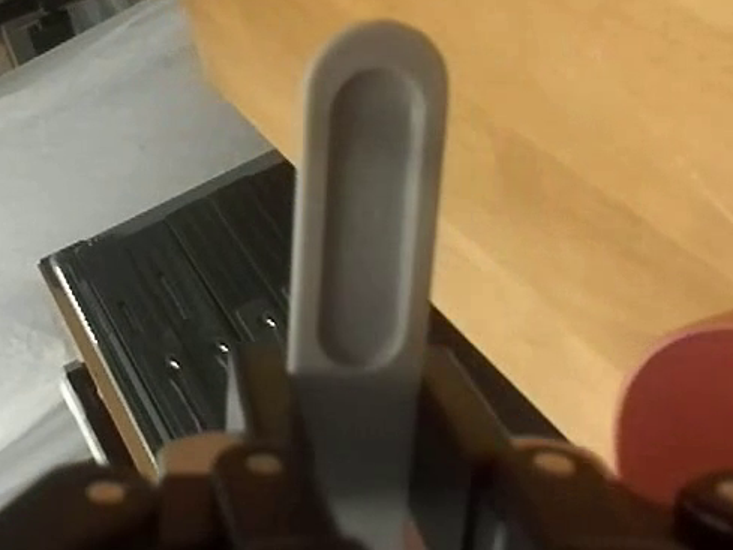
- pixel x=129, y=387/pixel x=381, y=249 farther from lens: pixel x=129, y=387
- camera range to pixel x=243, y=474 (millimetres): 124
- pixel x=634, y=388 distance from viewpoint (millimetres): 229
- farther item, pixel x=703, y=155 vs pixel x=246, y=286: pixel x=246, y=286
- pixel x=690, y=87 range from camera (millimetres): 297
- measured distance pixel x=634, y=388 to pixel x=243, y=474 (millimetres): 122
